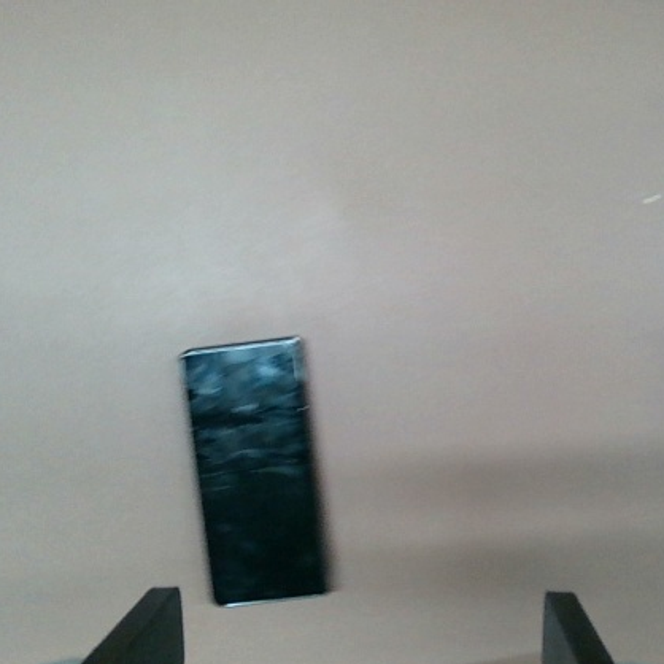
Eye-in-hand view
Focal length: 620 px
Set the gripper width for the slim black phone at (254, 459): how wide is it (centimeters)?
about 7.2 cm
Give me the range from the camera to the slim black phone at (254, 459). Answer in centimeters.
about 37.8 cm
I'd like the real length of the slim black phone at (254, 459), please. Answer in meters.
about 0.161 m
